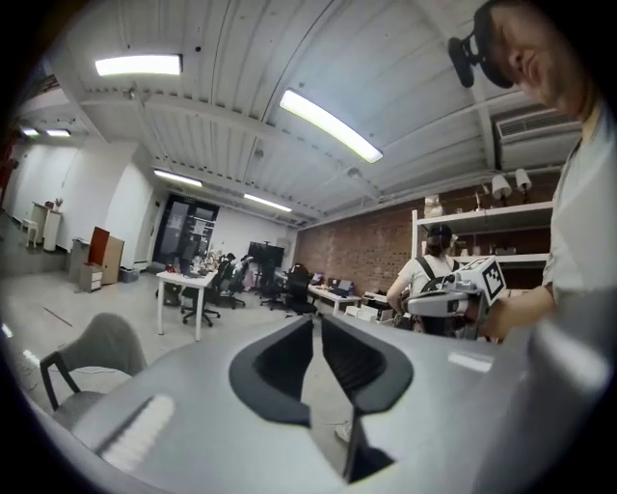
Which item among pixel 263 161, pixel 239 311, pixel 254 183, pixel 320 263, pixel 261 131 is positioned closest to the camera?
pixel 261 131

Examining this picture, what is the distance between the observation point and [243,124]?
1444mm

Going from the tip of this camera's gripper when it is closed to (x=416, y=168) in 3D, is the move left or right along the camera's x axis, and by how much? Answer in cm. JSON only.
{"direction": "right", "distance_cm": 166.3}

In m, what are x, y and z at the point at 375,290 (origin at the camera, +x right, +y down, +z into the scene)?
(1.155, 0.853, 2.495)

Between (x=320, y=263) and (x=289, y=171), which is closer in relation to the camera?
(x=289, y=171)

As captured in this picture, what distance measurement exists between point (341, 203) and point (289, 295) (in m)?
2.60

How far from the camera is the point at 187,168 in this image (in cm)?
263.0

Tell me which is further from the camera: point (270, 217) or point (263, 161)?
point (270, 217)

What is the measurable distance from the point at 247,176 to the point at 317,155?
190.8 cm

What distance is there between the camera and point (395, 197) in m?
2.48

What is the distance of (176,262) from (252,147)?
213.5 centimetres

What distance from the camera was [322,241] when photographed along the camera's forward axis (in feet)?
14.16

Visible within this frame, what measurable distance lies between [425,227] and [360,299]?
67.57 inches

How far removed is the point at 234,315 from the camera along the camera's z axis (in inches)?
97.99

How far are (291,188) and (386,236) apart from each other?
2.38m

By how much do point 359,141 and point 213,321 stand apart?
10.760 ft

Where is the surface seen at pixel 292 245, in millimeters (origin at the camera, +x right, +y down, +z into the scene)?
(-772, 40, 5604)

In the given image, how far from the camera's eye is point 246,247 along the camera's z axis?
15.465 ft

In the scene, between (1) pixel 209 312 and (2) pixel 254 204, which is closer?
(1) pixel 209 312

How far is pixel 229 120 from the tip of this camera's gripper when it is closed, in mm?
2290

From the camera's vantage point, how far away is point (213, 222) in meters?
4.18

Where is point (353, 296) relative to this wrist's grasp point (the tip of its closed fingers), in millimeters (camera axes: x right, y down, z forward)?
(795, 976, 2620)

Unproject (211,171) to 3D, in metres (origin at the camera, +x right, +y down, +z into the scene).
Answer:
(-2.414, -1.755, 2.872)

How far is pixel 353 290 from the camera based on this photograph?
274.8 cm

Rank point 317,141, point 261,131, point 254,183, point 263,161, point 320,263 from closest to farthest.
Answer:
1. point 261,131
2. point 317,141
3. point 263,161
4. point 254,183
5. point 320,263

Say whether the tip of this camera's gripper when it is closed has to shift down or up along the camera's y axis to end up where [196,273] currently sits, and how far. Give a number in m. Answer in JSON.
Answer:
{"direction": "down", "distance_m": 0.374}

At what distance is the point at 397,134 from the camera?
1430 mm
